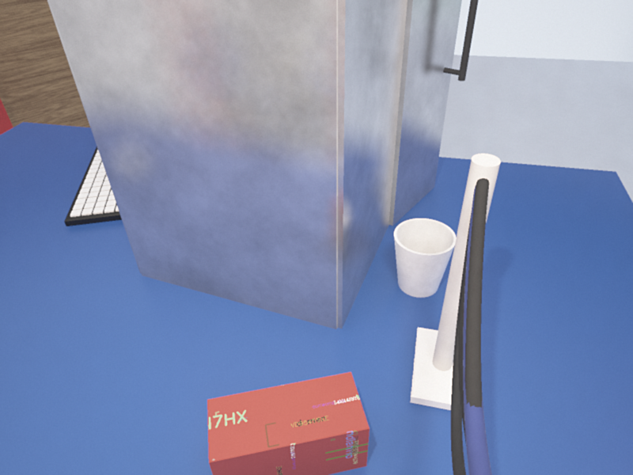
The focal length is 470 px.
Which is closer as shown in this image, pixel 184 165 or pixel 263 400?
pixel 263 400

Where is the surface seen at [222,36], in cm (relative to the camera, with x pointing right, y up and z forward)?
(-8.7, 18.5, 43.2)

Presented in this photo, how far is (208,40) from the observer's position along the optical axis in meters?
0.44

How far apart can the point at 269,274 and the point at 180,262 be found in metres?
0.14

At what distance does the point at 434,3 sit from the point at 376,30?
0.20m

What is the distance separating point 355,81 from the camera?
44.8cm

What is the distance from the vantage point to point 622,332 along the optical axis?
59.7 centimetres

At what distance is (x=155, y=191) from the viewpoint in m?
0.59

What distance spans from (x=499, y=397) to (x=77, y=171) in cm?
89.6

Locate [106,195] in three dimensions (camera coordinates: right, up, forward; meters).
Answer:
(-0.390, 0.079, 0.866)

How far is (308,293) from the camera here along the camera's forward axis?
1.944ft

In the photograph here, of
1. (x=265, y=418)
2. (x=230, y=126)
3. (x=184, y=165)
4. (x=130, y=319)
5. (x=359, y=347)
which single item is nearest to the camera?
(x=265, y=418)

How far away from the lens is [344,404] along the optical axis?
44.7 cm

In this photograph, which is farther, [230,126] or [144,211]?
[144,211]

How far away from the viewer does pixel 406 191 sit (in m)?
0.78

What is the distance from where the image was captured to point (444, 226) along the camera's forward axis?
644 millimetres

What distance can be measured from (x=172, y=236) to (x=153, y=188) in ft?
0.24

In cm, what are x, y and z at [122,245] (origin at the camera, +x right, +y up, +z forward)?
(-32.1, -1.2, 77.1)

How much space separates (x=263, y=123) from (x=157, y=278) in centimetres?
34.2

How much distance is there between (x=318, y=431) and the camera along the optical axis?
425 millimetres

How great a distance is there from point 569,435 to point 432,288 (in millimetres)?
233

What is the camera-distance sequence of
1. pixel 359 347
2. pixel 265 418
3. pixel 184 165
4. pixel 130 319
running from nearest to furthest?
pixel 265 418 → pixel 184 165 → pixel 359 347 → pixel 130 319
